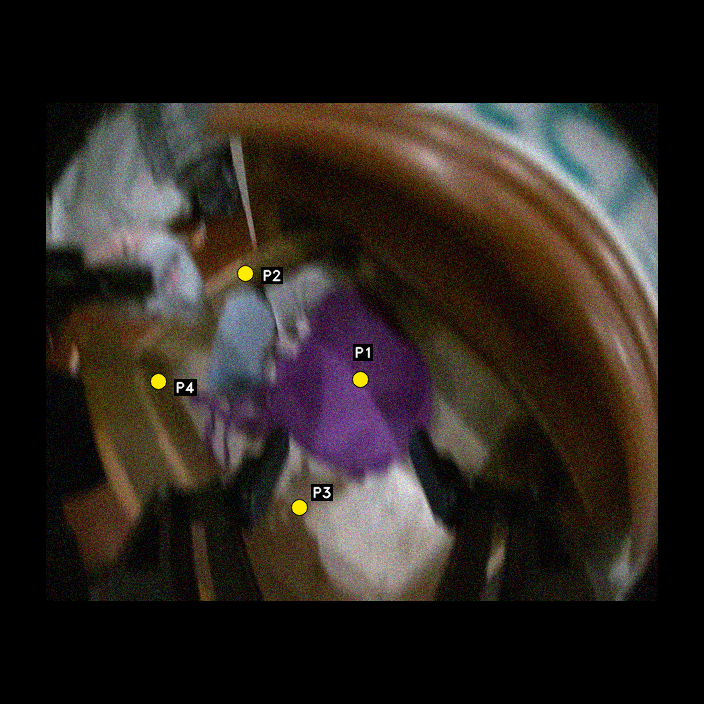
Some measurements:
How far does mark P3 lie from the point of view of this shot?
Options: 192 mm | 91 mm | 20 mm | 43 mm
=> 192 mm
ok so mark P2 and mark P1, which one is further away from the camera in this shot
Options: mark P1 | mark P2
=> mark P2
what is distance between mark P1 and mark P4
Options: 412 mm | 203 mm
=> 203 mm
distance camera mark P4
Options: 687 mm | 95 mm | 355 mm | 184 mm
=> 184 mm
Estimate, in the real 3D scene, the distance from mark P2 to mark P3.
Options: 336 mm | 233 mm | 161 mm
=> 233 mm
